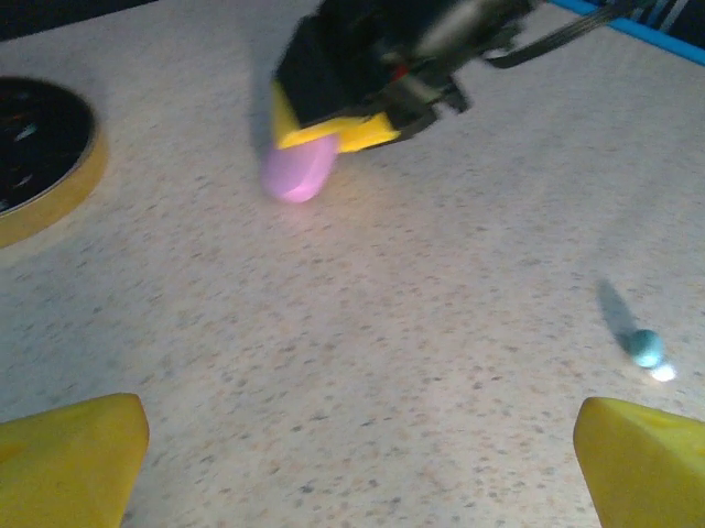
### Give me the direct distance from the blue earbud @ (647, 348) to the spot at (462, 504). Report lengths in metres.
Around 0.13 metres, point to point.

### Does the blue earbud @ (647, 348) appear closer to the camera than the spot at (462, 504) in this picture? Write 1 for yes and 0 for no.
0

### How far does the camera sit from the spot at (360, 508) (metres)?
It's roughly 0.18 metres from the lens.

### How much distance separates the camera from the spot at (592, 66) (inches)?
The camera is 17 inches from the spot at (592, 66).

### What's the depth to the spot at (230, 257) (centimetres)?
It's roughly 25 centimetres from the lens.

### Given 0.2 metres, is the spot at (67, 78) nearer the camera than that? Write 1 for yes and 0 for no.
0

